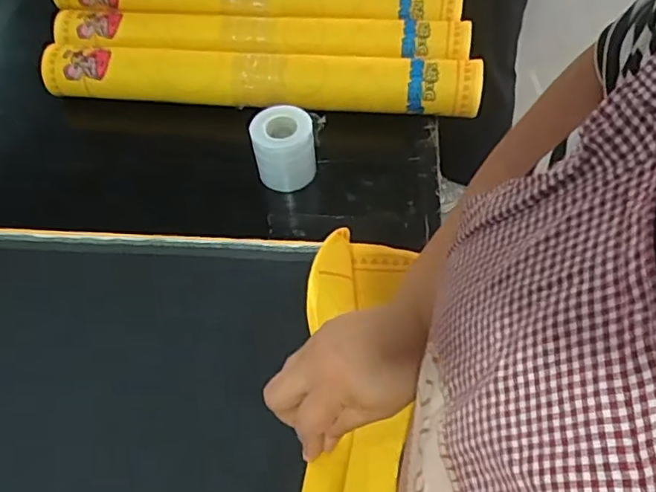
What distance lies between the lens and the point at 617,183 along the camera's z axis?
0.661ft

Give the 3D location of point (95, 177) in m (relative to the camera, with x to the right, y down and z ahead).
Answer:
(-0.263, -0.078, 0.655)

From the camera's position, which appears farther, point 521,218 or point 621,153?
point 521,218

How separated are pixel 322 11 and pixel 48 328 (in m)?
0.48

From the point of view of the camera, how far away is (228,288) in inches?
21.28

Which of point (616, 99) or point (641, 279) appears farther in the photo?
point (616, 99)

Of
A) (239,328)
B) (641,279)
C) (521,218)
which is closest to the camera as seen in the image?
(641,279)

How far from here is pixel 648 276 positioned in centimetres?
17.2

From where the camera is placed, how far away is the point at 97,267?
0.56m

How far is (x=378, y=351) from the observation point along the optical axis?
388 millimetres

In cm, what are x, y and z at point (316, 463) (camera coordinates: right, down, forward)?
(-0.8, 16.0, 42.7)

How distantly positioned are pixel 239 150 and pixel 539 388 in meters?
0.62

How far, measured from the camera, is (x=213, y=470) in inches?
18.20

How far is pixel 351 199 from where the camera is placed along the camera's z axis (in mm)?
609

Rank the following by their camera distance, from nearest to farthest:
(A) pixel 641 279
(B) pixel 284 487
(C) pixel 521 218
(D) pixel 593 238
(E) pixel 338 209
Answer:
(A) pixel 641 279 < (D) pixel 593 238 < (C) pixel 521 218 < (B) pixel 284 487 < (E) pixel 338 209

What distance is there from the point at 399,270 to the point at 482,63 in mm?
264

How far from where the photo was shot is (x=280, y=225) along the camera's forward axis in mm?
597

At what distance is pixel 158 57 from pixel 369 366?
485 mm

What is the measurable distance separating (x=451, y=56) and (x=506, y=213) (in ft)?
1.50

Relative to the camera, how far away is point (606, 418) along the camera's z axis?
167 mm

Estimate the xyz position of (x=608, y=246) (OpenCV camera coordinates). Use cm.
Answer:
(9.3, 0.0, 19.2)

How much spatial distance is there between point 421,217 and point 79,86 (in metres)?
0.44
